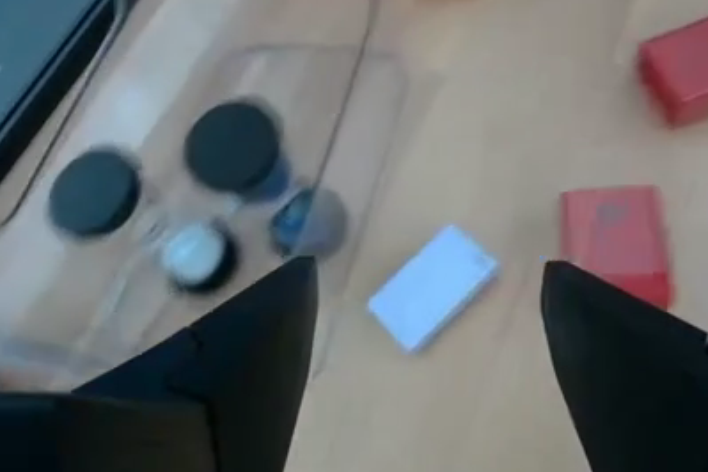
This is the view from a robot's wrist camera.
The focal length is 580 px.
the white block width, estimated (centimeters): 4
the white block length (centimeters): 6
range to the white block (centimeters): 29
